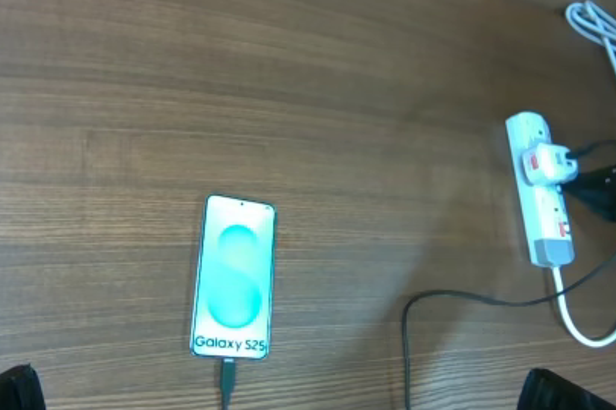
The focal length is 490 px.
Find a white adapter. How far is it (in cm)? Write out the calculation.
Position in the image: (531, 145)
Opposite edges: (536, 114), (561, 264)
Size in the image = sqrt((561 - 536)^2 + (264 - 114)^2) = 152 px
Actual size: about 20.1 cm
Depth = focal length * actual size / size in the image = 490 * 20.1 / 152 = 64.8 cm
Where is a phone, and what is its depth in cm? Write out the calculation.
Position in the image: (234, 277)
Opposite edges: (228, 356), (243, 199)
Size in the image = sqrt((243 - 228)^2 + (356 - 199)^2) = 158 px
Actual size: about 14.3 cm
Depth = focal length * actual size / size in the image = 490 * 14.3 / 158 = 44.3 cm
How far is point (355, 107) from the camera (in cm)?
56.3
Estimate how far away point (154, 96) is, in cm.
46.3
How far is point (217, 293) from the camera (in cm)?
43.4
